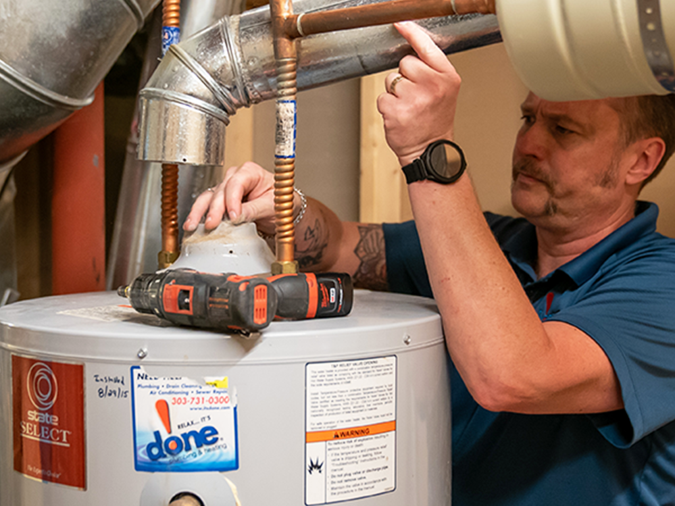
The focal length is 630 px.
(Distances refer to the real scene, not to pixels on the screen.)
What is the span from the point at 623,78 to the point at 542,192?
1.73 ft

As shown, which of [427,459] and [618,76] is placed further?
[427,459]

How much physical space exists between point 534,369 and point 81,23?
0.81 meters

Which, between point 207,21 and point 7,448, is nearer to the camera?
point 7,448

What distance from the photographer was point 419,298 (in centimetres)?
99

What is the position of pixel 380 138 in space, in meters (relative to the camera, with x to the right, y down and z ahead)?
(0.11, -0.29, 1.61)

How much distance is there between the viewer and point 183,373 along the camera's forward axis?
2.15 feet

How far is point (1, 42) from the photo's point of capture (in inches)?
34.6

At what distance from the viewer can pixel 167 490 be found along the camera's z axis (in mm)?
657

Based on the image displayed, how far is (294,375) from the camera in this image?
2.19 ft

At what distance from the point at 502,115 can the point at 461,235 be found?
834 millimetres

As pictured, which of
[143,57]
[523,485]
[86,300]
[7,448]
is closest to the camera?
[7,448]

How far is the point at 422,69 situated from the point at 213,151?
31 centimetres

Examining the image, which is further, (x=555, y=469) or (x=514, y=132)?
(x=514, y=132)

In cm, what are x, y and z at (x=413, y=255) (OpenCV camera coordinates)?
(17, 0, 143)

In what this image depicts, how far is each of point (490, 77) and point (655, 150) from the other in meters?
0.52

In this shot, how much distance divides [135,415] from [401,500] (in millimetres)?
323

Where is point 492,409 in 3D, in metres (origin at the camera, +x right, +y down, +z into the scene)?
(0.22, 0.22, 0.89)

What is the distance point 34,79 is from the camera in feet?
3.01

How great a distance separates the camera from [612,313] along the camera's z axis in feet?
3.04

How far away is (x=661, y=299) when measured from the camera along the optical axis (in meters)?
0.95

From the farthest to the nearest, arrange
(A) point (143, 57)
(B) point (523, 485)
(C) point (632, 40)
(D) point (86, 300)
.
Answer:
(A) point (143, 57) → (B) point (523, 485) → (D) point (86, 300) → (C) point (632, 40)

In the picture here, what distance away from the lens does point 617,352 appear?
0.88 m
